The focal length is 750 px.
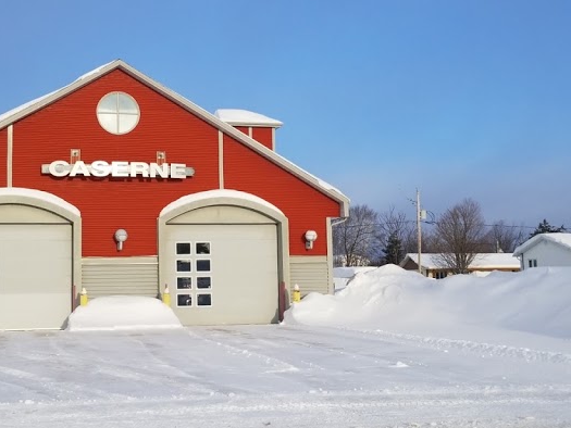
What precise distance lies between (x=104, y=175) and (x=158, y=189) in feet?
5.30

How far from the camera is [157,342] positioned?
1562cm

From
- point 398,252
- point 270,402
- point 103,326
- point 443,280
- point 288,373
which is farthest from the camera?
point 398,252

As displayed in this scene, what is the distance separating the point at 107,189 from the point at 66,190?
1134mm

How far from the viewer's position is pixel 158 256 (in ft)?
69.4

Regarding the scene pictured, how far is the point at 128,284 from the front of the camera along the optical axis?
20.8m

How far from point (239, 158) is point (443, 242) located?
167 feet

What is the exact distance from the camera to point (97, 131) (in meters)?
21.1

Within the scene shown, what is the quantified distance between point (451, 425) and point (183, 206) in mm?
14907

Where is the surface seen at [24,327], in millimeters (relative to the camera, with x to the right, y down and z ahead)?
(-7094, 3100, 19832)

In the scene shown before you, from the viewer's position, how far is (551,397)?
8853 millimetres

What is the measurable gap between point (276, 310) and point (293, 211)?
2999mm

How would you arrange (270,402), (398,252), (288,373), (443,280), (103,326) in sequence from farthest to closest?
(398,252) → (443,280) → (103,326) → (288,373) → (270,402)

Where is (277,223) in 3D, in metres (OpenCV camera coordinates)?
(-0.24, 0.27, 22.40)

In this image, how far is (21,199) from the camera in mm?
19722

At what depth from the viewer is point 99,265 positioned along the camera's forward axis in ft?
67.6

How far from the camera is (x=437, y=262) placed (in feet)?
220

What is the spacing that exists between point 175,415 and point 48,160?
14507 mm

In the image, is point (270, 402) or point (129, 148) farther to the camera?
point (129, 148)

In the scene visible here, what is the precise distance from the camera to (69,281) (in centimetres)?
2030

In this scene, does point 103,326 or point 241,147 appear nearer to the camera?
point 103,326

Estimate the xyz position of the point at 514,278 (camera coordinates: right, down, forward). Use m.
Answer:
(6.14, 1.74, 21.02)
